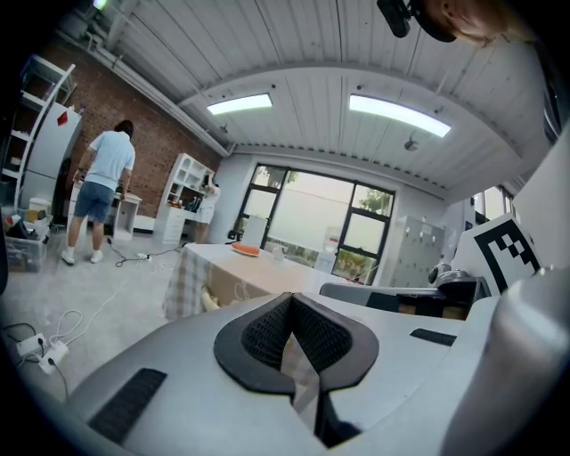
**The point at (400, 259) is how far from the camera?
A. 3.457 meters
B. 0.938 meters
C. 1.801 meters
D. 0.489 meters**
C

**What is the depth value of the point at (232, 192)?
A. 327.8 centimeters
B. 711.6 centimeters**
A

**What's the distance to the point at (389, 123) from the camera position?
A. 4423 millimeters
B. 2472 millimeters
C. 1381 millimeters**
C

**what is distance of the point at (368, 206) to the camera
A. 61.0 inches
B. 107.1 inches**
B

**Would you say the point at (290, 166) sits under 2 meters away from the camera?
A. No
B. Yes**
A

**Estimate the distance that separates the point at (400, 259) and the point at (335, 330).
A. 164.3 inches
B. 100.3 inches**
B

